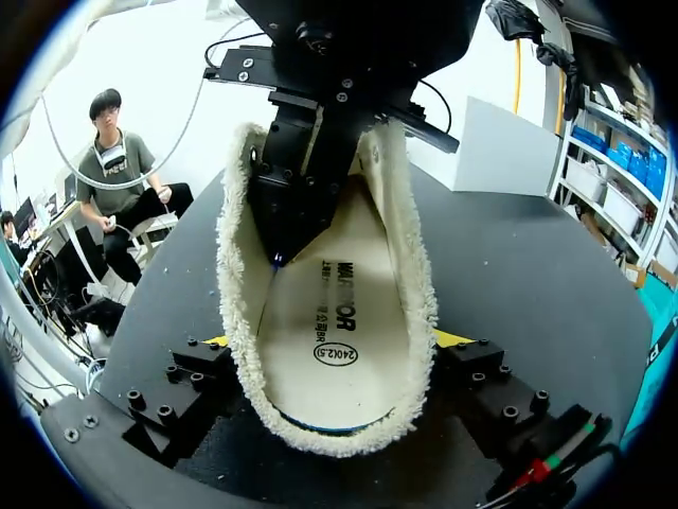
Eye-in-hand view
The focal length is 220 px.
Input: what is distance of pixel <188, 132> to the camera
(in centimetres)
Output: 111.3
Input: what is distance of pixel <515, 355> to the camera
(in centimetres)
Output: 9.6
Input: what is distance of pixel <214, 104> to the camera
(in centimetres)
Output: 105.6
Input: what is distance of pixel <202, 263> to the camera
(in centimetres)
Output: 16.6
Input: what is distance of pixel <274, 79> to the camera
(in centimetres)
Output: 7.5
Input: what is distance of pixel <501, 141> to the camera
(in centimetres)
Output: 23.7
